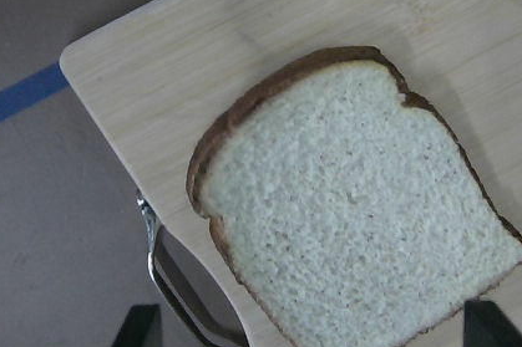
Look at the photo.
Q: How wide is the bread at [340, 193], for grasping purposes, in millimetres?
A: 99 mm
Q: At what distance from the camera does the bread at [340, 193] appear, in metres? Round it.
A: 0.22 m
